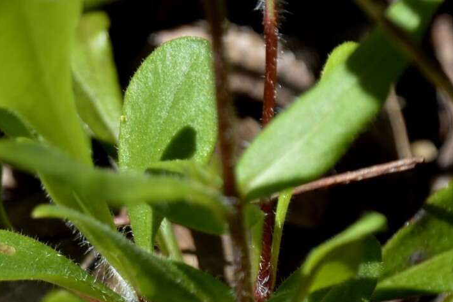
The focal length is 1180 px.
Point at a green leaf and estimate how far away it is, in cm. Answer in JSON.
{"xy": [105, 179], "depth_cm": 12.8}
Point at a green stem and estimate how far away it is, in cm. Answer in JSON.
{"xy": [279, 226], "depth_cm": 18.7}
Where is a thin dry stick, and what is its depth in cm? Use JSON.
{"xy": [360, 174], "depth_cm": 19.3}
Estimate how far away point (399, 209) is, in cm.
22.9
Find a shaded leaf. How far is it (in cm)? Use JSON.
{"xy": [167, 117], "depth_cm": 17.6}
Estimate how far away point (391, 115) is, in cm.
24.1
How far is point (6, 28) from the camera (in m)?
0.14
